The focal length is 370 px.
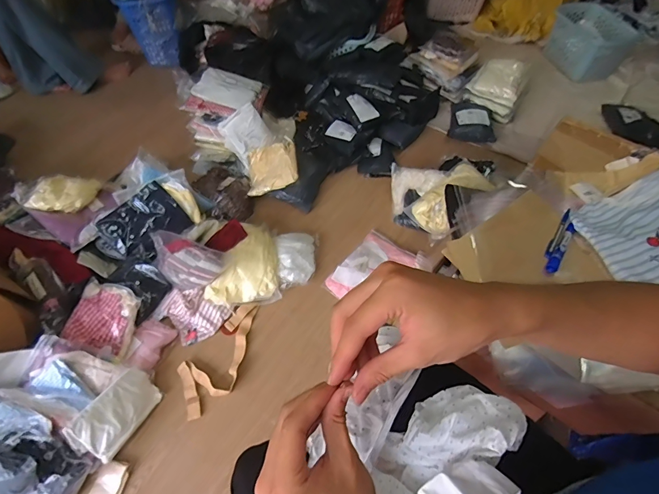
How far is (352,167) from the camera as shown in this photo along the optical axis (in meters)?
1.636

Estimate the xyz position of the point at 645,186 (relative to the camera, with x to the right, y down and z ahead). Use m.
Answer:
(0.591, -0.114, 0.692)

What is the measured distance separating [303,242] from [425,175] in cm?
53.2

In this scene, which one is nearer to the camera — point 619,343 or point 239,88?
point 619,343

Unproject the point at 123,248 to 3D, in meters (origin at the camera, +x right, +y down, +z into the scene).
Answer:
(-0.722, 0.007, 1.297)

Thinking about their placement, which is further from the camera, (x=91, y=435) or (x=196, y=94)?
(x=196, y=94)

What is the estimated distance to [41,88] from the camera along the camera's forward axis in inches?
77.70

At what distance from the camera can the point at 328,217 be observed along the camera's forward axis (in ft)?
5.137

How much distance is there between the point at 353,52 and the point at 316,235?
1.047 metres

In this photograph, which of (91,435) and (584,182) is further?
(91,435)

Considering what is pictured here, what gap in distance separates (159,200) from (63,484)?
0.878 metres

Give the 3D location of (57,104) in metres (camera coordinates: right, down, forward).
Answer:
(-1.481, -0.777, 2.016)

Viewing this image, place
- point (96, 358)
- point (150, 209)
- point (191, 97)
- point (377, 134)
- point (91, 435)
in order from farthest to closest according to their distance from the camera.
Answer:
point (377, 134), point (191, 97), point (150, 209), point (96, 358), point (91, 435)

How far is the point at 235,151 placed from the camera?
1589 mm

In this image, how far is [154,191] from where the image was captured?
1357 millimetres

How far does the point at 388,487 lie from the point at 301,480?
405 mm

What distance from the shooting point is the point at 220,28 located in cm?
191.8

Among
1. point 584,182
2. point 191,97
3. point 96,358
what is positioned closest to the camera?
point 584,182

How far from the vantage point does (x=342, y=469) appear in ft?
0.862

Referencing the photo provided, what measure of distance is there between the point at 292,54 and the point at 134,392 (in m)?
1.628

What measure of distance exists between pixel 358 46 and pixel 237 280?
4.587ft

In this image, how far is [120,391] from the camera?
104.8 cm

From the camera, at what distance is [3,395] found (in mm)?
986
